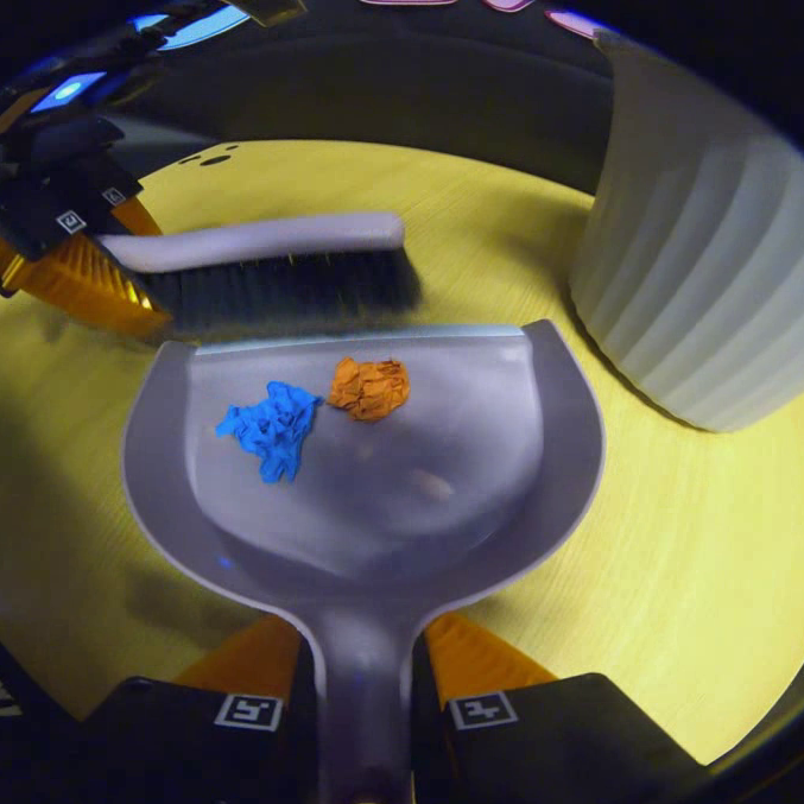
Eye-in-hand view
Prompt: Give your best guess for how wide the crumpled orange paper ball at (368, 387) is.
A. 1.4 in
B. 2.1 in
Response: A

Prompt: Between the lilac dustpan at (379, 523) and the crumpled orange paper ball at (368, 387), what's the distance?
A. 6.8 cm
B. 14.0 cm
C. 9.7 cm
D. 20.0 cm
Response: A

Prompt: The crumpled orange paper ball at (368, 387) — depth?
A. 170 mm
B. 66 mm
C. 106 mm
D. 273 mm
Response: A

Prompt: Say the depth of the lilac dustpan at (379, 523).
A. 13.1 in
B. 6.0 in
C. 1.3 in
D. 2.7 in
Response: B

